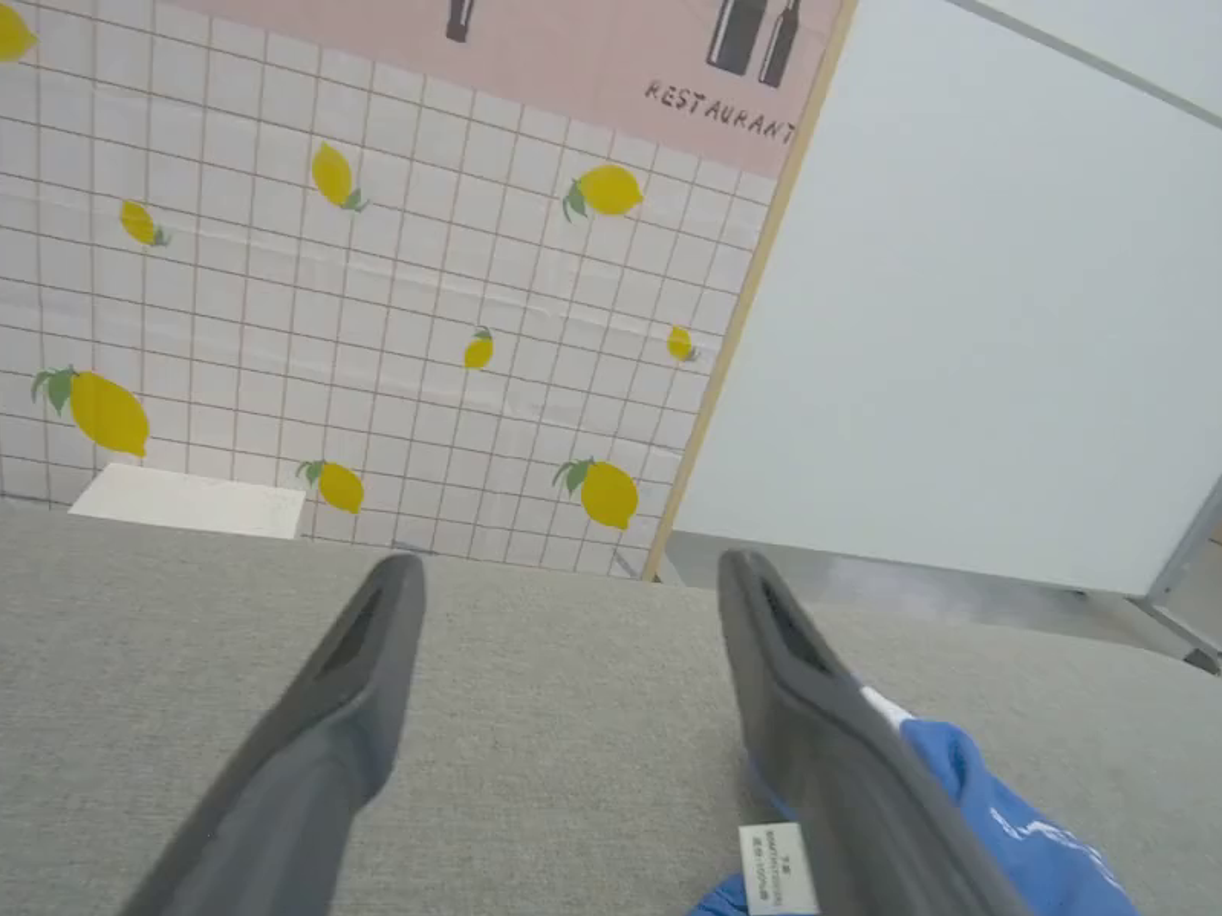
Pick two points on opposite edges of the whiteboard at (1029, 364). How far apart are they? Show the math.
Physical span: about 77.2 cm
Opposite edges: (957, 568), (1130, 85)
Apparent span = sqrt((1130 - 957)^2 + (568 - 85)^2) = 513 px
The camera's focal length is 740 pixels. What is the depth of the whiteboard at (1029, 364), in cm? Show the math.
Distance from the camera = focal length * physical span / apparent span = 740 * 77.2 / 513 = 111.4 cm
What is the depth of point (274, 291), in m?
0.787
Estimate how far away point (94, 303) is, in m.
0.764
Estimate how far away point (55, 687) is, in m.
0.264
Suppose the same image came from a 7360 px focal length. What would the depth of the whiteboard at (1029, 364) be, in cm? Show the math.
Distance from the camera = focal length * physical span / apparent span = 7360 * 77.2 / 513 = 1107.6 cm
